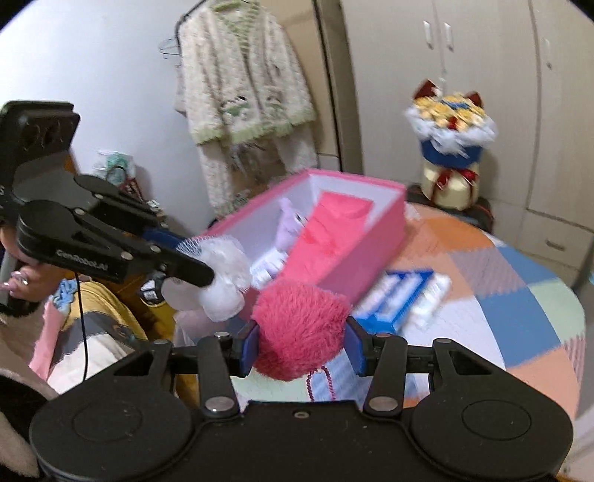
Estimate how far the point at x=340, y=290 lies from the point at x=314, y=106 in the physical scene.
Looks like 1165 mm.
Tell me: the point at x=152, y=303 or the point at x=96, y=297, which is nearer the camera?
That would be the point at x=96, y=297.
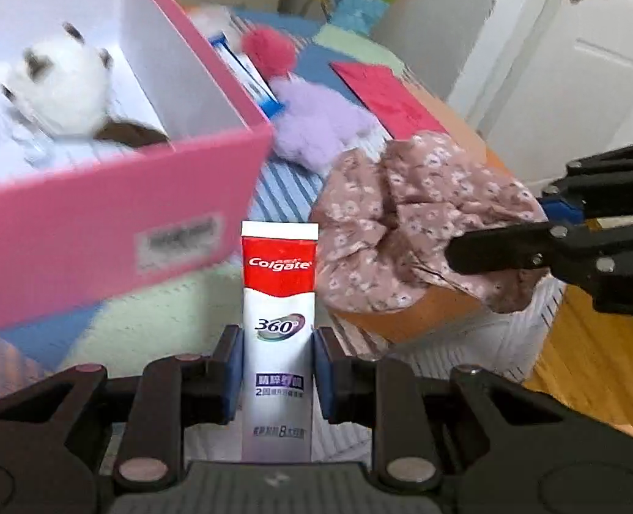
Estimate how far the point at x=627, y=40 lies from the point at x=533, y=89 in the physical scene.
Looks like 417 mm.
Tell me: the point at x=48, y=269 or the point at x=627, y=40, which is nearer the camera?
That would be the point at x=48, y=269.
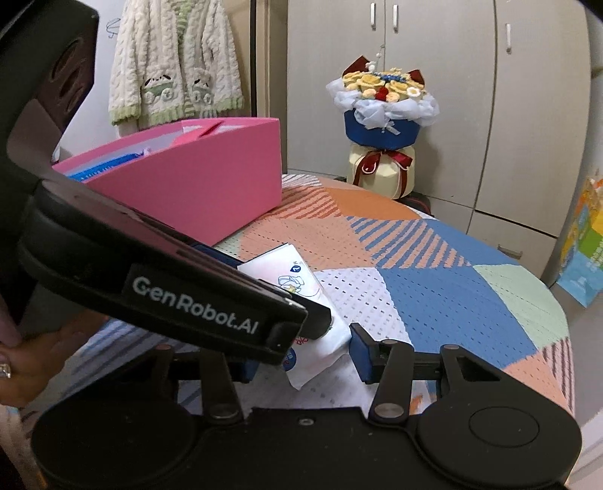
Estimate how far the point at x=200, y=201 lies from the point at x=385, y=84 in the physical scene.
Looks like 559 mm.
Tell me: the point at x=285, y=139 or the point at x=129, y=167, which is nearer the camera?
That would be the point at x=129, y=167.
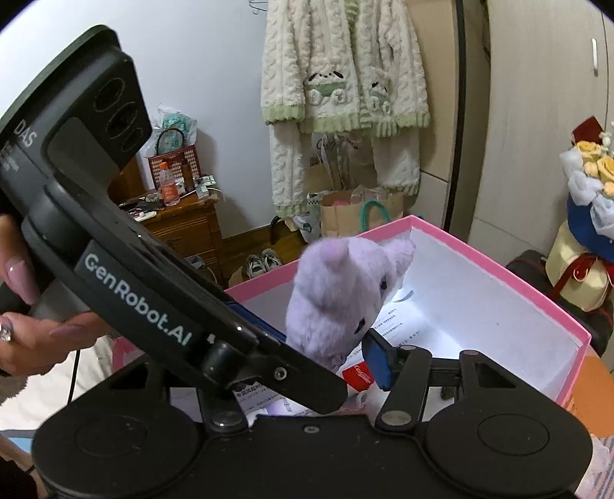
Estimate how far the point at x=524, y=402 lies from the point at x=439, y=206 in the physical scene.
Looks like 1140 mm.
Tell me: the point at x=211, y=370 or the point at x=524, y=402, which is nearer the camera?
That would be the point at x=524, y=402.
